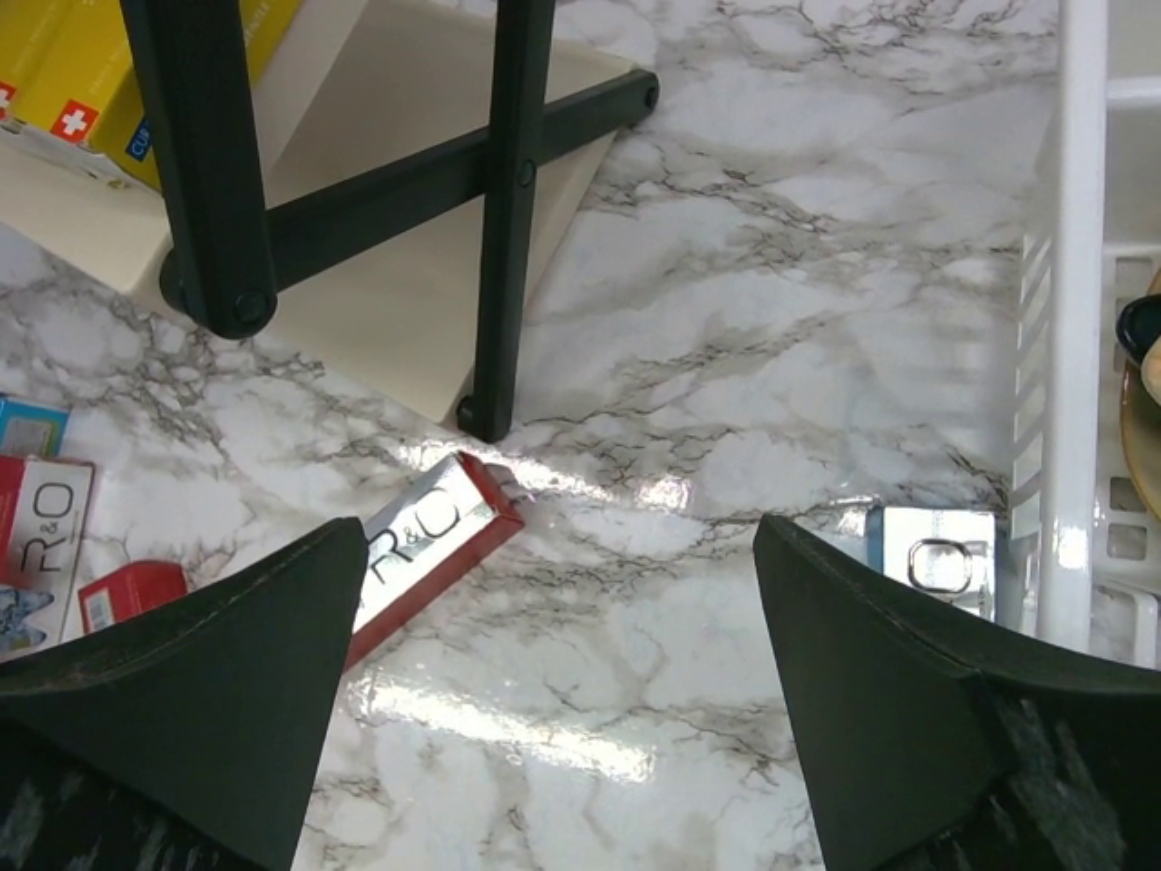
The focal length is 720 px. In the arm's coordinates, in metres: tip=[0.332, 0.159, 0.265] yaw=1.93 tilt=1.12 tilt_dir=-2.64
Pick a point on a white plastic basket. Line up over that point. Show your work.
White plastic basket: pixel (1071, 363)
Spot straight below the gripper: (703, 575)
Offset right in the image ~ 0.129 m
Offset up in the image ~ 0.052 m
Image right, in the arm's axes = (cos(yaw), sin(yaw)) = (cos(1.93), sin(1.93)) = (-0.352, 0.936)
Image up, in the arm's axes = (-sin(yaw), cos(yaw)) = (-0.936, -0.352)
Move = offset right * image right + offset up * image up = 0.129 * (-0.352, 0.936) + 0.052 * (-0.936, -0.352) = (-0.094, 0.102) m
New position = tip + move = (0.332, 0.159) + (-0.094, 0.102) = (0.238, 0.261) m
Length of the move = sqrt((-0.094)**2 + 0.102**2) = 0.139 m
Already lined up (within 0.02 m)? 0.139 >= 0.02, so no
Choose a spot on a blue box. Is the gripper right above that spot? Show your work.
Blue box: pixel (935, 561)
Spot straight below the gripper: (703, 575)
Offset right in the image ~ 0.108 m
Offset up in the image ~ 0.002 m
Image right, in the arm's axes = (cos(yaw), sin(yaw)) = (cos(1.93), sin(1.93)) = (-0.352, 0.936)
Image up, in the arm's axes = (-sin(yaw), cos(yaw)) = (-0.936, -0.352)
Move = offset right * image right + offset up * image up = 0.108 * (-0.352, 0.936) + 0.002 * (-0.936, -0.352) = (-0.040, 0.100) m
New position = tip + move = (0.332, 0.159) + (-0.040, 0.100) = (0.292, 0.259) m
Length of the move = sqrt((-0.040)**2 + 0.100**2) = 0.108 m
Lined up (within 0.02 m)? 0.108 >= 0.02, so no
